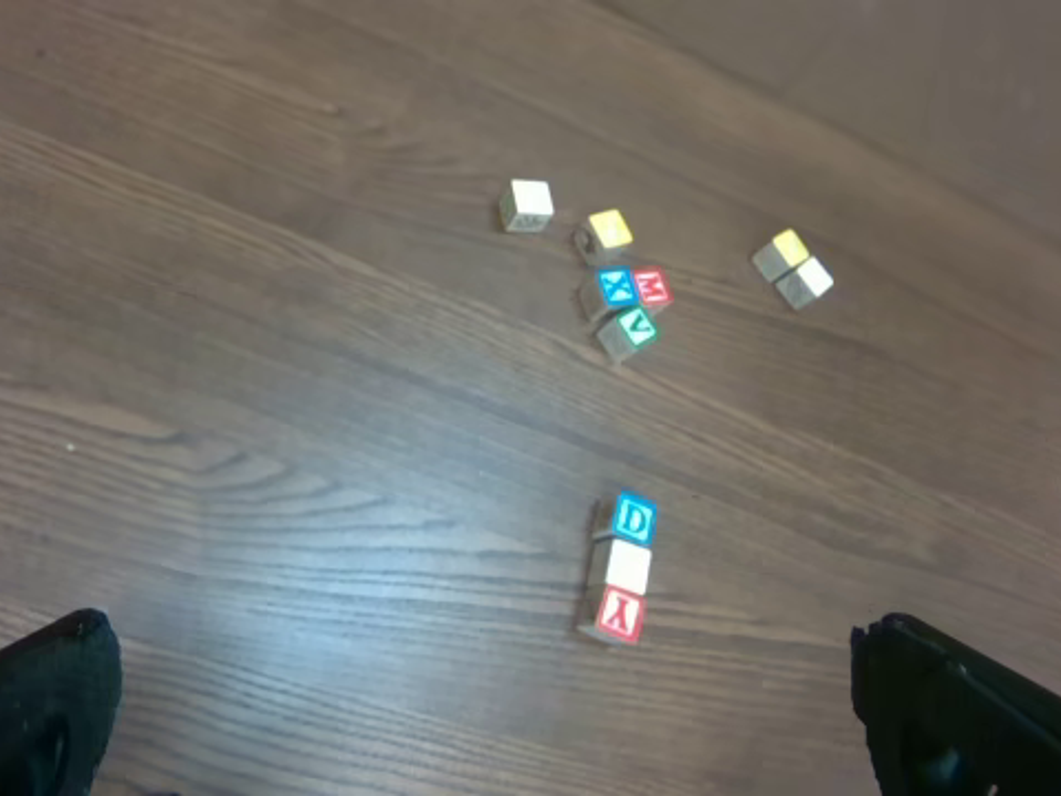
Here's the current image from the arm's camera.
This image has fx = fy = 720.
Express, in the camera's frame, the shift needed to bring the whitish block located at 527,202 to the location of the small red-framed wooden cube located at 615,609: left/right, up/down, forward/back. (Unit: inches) 2.1 to the right / 11.3 down / 3.3 back
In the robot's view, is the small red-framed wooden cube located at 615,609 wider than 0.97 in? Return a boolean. true
